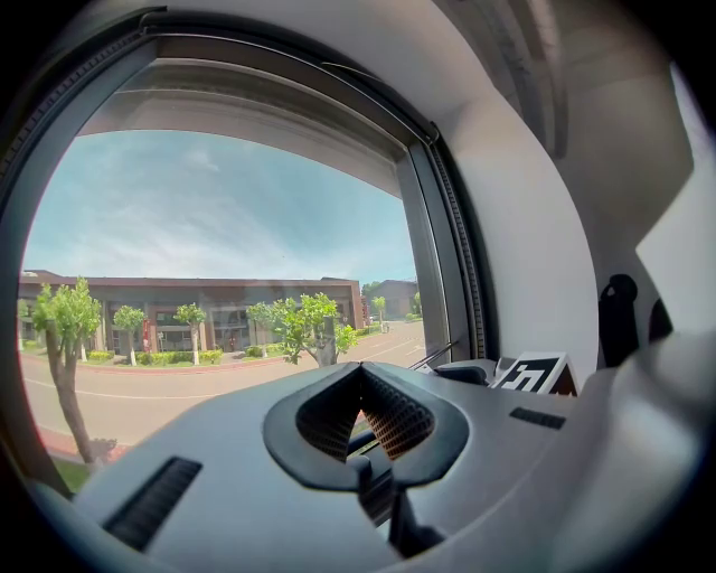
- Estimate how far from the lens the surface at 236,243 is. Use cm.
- About 27.2 cm.
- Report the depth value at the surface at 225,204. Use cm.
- About 25.4 cm.
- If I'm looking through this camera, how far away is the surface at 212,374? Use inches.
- About 8.9 in.
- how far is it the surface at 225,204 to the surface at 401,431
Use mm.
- About 402 mm.
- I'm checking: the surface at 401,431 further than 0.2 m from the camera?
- No.
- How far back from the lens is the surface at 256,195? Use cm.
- About 29.0 cm.
